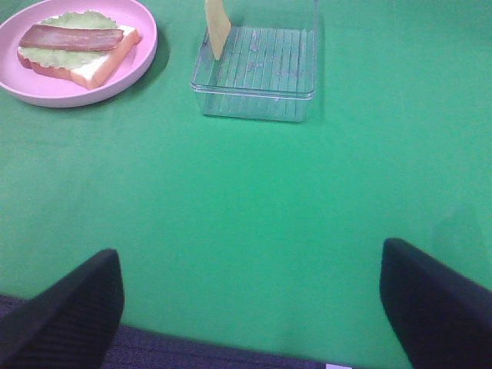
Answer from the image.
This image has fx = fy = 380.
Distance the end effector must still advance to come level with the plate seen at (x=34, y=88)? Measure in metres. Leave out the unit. 0.376
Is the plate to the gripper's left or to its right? left
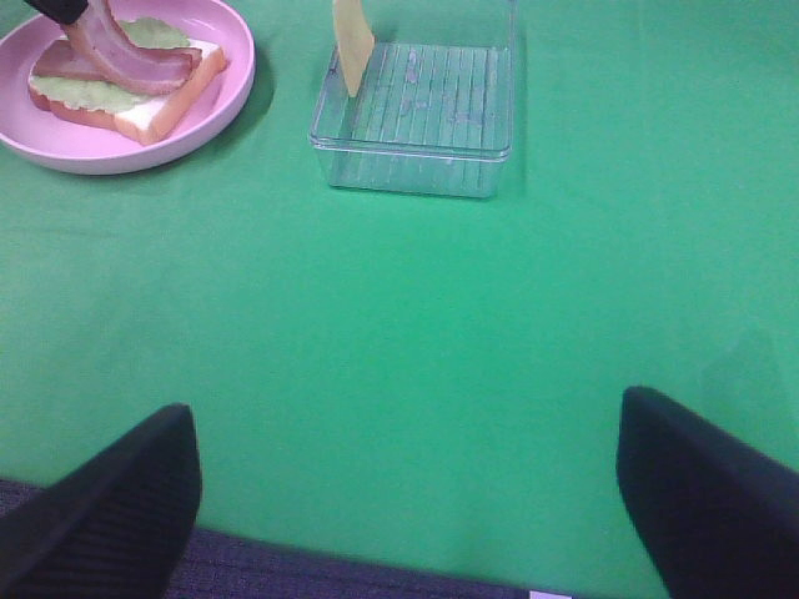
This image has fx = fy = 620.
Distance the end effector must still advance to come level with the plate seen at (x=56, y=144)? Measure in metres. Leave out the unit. 0.376
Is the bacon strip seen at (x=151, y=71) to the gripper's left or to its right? left
